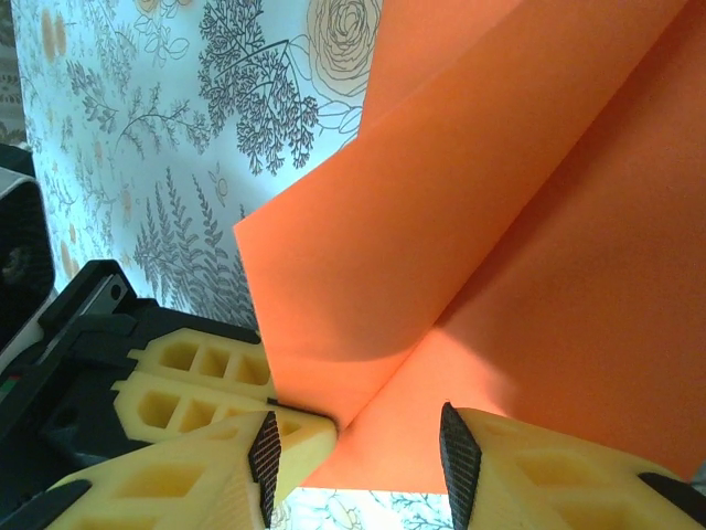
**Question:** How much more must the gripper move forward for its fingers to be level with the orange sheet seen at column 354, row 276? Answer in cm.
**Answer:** about 1.4 centimeters

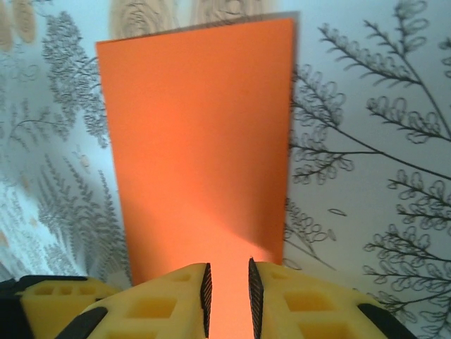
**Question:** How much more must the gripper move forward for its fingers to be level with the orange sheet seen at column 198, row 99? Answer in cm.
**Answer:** about 3.1 centimeters

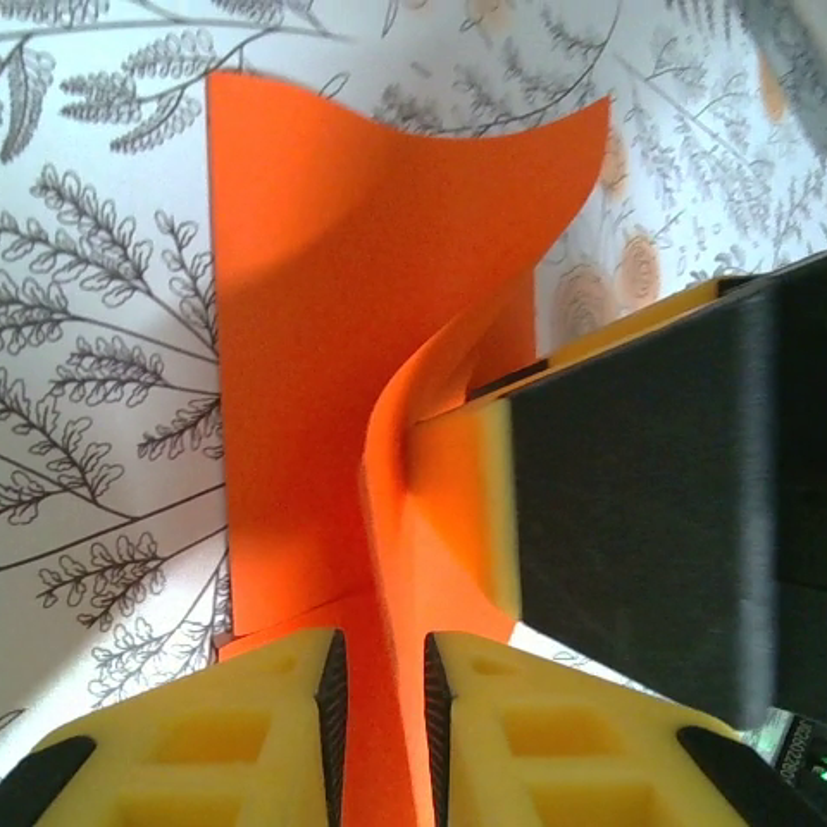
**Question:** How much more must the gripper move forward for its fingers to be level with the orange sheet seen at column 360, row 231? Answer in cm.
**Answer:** about 6.9 centimeters

